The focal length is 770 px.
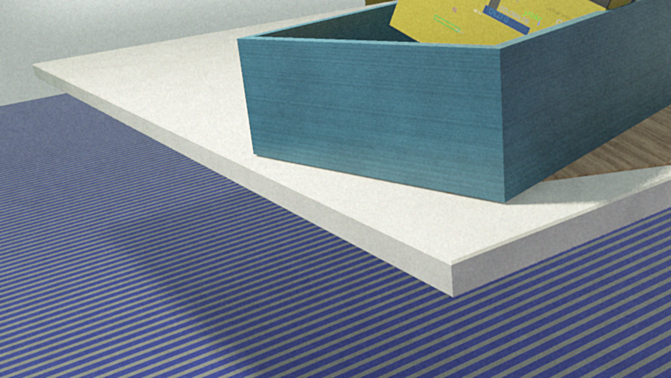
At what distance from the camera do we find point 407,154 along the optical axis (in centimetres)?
65.8

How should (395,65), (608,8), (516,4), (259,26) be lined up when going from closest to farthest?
1. (395,65)
2. (608,8)
3. (516,4)
4. (259,26)

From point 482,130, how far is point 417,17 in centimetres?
26.3

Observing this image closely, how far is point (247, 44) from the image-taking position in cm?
75.7

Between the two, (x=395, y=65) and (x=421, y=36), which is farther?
(x=421, y=36)

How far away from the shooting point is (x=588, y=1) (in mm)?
695

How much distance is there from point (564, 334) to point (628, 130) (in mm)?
995

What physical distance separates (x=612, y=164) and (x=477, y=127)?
0.470 feet

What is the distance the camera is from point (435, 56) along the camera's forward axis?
60.6cm

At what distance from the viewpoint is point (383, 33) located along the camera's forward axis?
0.906 m

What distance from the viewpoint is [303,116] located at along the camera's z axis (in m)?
0.733

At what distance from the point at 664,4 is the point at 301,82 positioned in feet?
1.219

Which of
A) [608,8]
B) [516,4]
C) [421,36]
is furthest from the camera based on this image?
[421,36]

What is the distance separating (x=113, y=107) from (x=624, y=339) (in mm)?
1125

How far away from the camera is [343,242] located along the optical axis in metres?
2.243

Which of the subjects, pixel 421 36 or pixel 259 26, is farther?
pixel 259 26

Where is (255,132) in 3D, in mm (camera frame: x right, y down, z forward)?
(-81, -58, 790)

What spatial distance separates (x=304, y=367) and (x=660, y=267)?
3.022 ft

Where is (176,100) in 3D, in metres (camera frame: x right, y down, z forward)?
(-0.230, -0.127, 1.118)

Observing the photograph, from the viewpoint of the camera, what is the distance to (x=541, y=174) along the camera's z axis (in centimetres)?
63.9

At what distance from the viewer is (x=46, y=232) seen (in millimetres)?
2583

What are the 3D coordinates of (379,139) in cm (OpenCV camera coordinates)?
(3.8, -4.3, 67.5)
